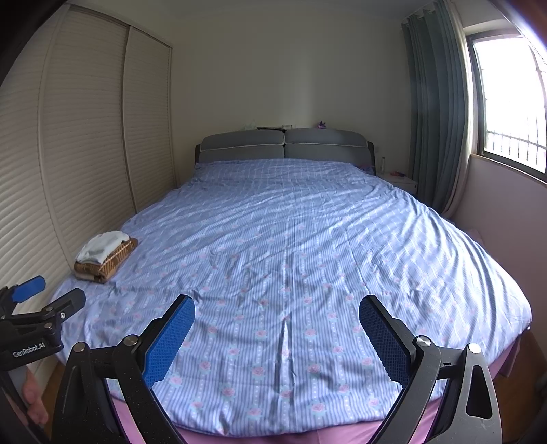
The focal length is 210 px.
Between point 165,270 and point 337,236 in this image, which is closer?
point 165,270

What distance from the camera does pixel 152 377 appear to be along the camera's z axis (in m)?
0.058

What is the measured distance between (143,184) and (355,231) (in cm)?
195.2

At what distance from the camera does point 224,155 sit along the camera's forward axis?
1.971 metres

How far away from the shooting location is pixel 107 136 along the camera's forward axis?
1.145 metres

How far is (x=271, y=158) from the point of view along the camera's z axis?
1.862 m

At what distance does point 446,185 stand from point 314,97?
1652 mm

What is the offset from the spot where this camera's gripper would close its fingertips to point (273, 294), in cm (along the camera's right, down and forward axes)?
(-0.8, 10.7, 36.4)

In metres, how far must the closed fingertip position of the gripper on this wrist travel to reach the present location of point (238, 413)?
0.292

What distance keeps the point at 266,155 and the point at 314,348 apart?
188.5 cm

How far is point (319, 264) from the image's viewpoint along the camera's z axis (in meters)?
0.588

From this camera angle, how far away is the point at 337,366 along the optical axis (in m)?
0.326

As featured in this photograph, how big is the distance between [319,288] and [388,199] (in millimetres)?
902

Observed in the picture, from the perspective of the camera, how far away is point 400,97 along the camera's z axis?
181.2cm

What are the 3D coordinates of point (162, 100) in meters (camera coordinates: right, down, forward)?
(-1.317, -1.556, 1.811)

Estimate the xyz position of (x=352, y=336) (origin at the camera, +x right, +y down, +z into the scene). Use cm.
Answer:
(15.9, 21.2, 38.3)

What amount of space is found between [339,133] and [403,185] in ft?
3.037

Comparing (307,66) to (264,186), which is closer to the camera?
(264,186)

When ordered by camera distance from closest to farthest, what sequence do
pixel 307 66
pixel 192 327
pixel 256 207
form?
pixel 192 327 < pixel 256 207 < pixel 307 66

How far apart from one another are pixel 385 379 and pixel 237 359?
288 millimetres

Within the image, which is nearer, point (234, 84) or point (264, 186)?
point (264, 186)

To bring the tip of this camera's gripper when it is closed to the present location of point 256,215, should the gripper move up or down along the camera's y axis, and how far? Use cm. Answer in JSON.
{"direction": "up", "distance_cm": 11.8}

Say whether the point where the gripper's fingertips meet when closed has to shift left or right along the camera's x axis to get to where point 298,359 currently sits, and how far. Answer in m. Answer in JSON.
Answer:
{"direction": "right", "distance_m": 0.039}

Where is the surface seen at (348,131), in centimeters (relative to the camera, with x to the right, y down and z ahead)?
(76.6, -110.0, 195.5)

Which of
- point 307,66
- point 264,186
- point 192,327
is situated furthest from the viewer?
point 307,66

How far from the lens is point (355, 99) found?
1923 millimetres

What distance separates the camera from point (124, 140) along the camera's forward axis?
135.8 cm
